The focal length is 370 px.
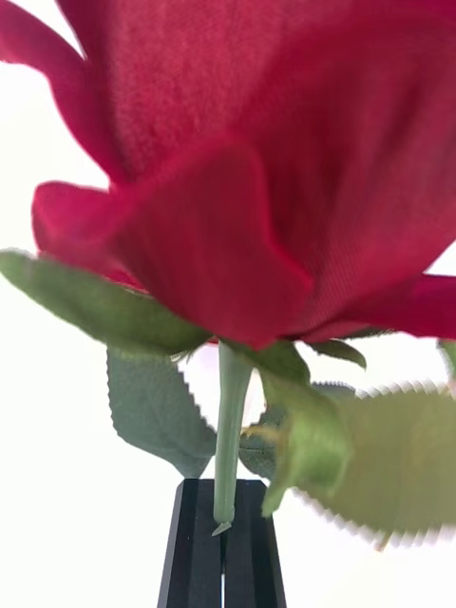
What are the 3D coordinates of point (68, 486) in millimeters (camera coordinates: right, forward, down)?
(-79, 186, 92)

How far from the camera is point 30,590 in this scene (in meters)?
0.19

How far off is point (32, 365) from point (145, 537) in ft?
0.38

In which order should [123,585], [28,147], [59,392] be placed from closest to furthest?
[28,147], [59,392], [123,585]

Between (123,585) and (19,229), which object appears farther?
(123,585)

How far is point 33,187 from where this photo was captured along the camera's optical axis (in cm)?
15.6

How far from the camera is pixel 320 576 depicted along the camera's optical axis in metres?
0.24

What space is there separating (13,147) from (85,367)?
10.0 centimetres

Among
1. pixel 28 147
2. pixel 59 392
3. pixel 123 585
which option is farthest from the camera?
pixel 123 585

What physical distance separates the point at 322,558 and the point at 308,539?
21mm

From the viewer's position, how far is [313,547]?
0.776ft

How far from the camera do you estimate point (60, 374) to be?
0.17 metres

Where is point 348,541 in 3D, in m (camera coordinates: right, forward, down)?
(0.081, 0.244, 0.158)

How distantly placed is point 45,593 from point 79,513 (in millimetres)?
48

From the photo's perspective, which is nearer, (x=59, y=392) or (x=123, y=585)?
(x=59, y=392)

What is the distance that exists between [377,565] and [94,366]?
0.786 ft

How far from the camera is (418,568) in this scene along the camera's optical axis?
26.7cm

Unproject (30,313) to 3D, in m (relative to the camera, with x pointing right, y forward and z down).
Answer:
(-0.087, 0.166, 0.004)

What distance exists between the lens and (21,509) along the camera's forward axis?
18.2cm

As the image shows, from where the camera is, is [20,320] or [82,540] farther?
[82,540]

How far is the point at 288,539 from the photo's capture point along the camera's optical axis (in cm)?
22.9

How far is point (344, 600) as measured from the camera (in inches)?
9.98

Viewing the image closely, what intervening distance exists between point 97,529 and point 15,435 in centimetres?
6.8
